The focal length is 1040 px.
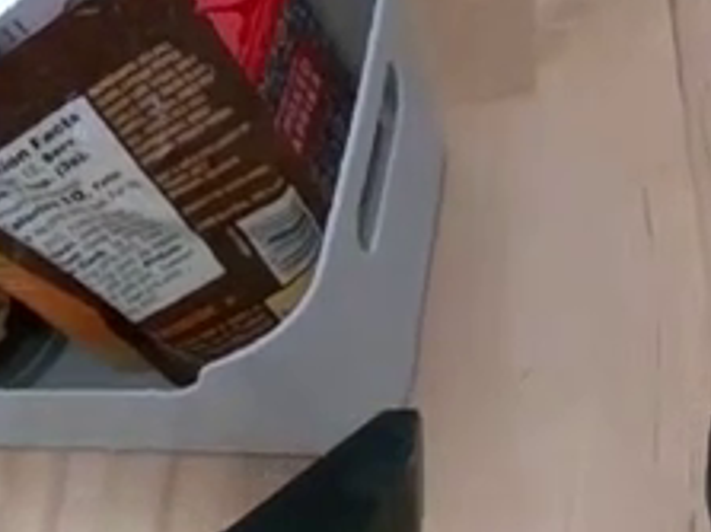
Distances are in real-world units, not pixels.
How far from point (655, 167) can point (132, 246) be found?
15.6cm

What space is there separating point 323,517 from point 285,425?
0.20 m

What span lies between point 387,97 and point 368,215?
3.6 centimetres

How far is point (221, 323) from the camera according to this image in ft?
0.96

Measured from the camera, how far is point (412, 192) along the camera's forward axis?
301 millimetres

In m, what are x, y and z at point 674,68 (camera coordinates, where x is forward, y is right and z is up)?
(0.326, 0.104, 0.064)

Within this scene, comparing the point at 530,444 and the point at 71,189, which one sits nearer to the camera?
the point at 71,189

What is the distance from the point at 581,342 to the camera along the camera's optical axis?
0.29m

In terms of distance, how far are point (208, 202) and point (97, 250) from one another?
3.1 centimetres

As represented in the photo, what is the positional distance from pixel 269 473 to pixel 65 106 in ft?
0.40

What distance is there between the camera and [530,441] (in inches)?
11.10

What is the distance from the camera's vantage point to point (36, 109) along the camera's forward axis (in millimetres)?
247

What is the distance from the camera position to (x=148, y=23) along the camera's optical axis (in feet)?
0.80

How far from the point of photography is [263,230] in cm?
27.8

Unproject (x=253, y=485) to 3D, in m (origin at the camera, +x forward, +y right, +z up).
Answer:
(0.306, -0.029, -0.064)

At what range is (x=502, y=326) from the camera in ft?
0.99

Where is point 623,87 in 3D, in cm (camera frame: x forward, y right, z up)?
(33.0, 8.8, 5.8)

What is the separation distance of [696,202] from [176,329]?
0.509ft

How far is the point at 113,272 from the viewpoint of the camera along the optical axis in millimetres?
277
